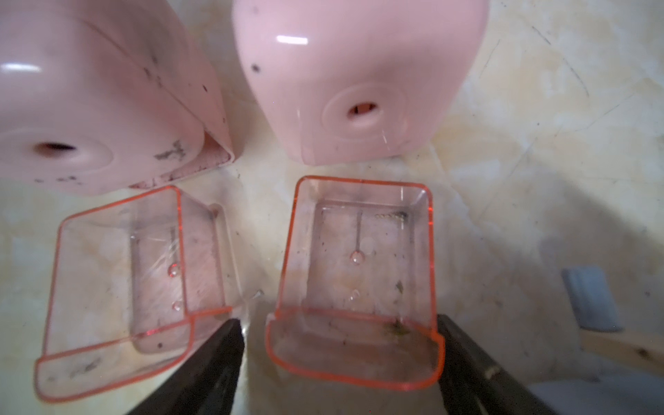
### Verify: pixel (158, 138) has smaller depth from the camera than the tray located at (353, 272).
yes

